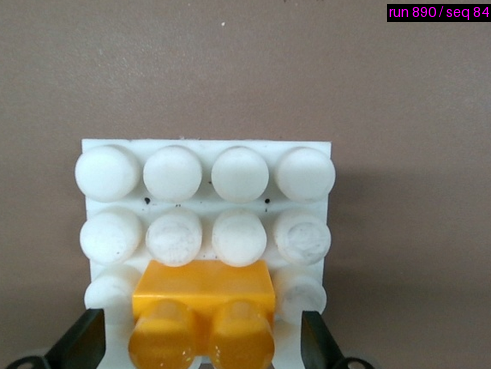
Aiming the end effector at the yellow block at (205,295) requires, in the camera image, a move up.
